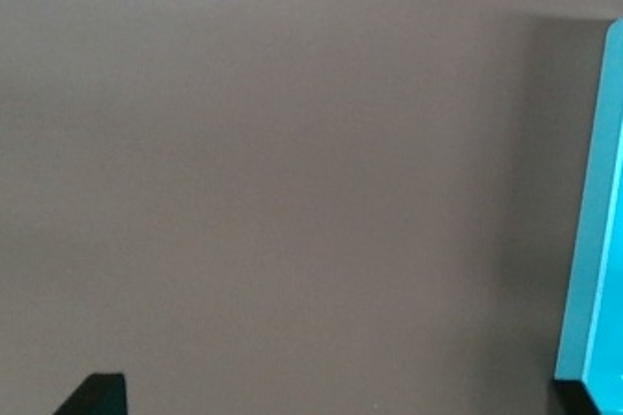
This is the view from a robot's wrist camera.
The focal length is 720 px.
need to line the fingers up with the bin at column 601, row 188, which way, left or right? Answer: right
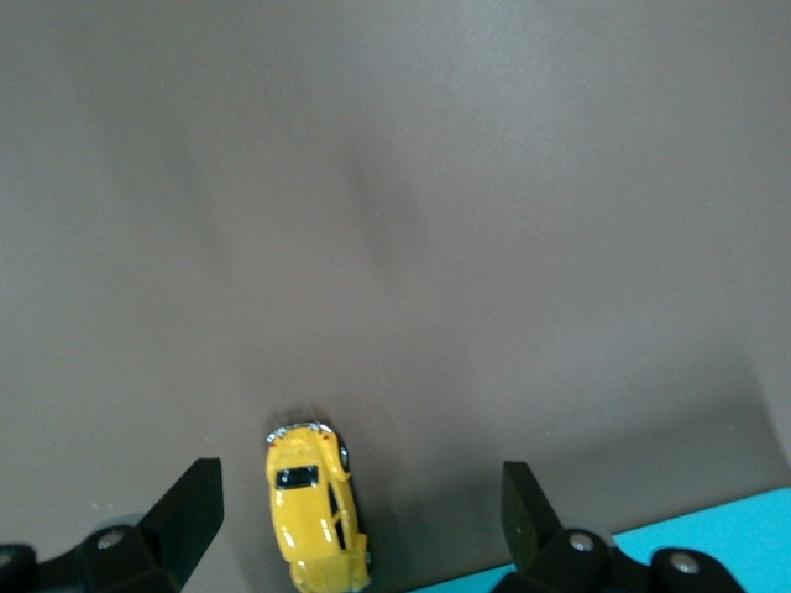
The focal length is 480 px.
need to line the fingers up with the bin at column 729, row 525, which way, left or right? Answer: right
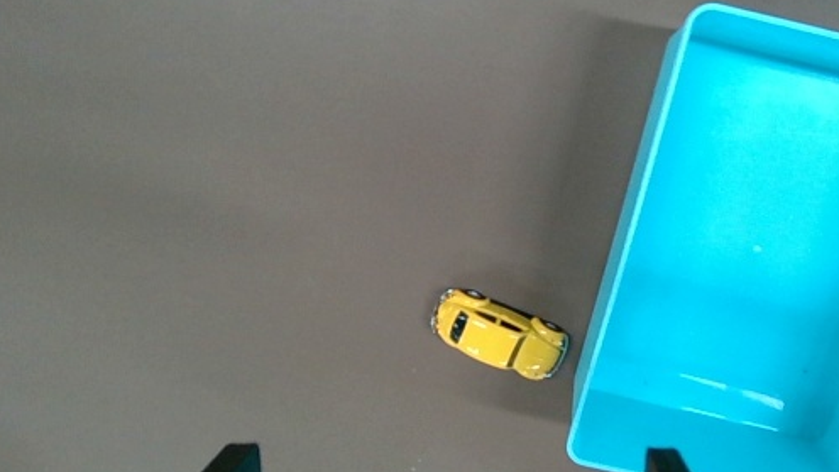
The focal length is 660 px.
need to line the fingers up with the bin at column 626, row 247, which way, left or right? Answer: right
